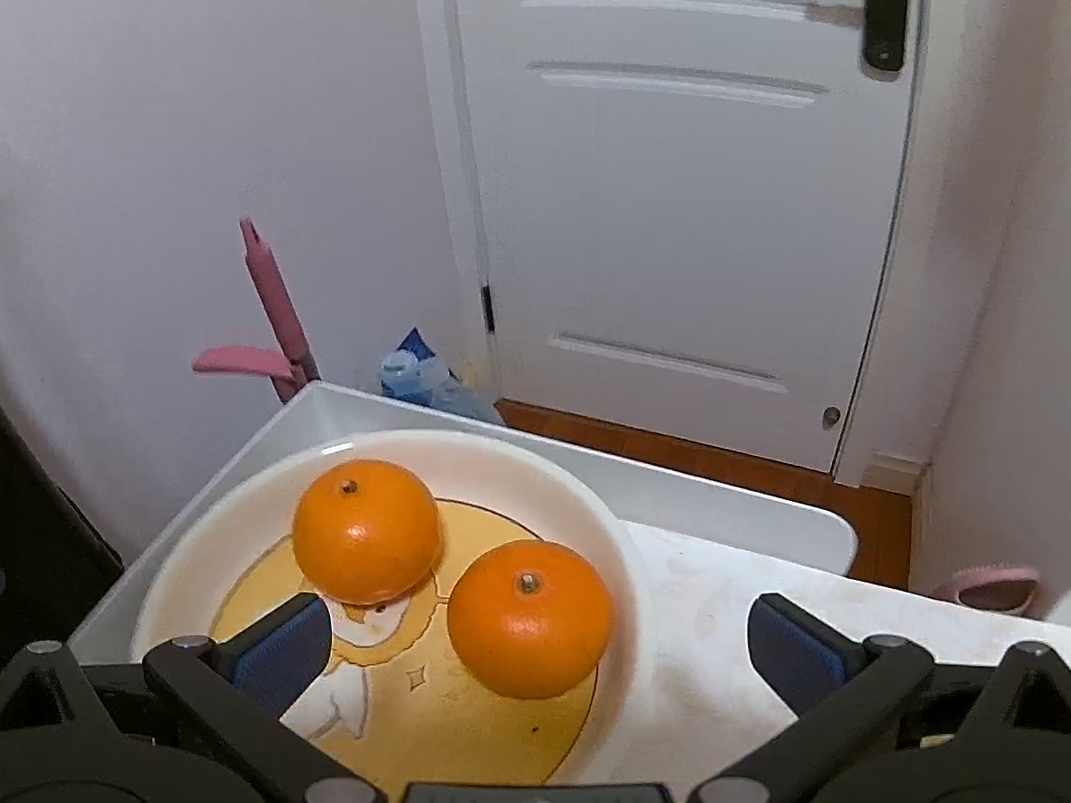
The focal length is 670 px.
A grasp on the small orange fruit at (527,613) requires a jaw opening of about 2.2in.
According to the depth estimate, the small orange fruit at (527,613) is 8.6in from the camera.
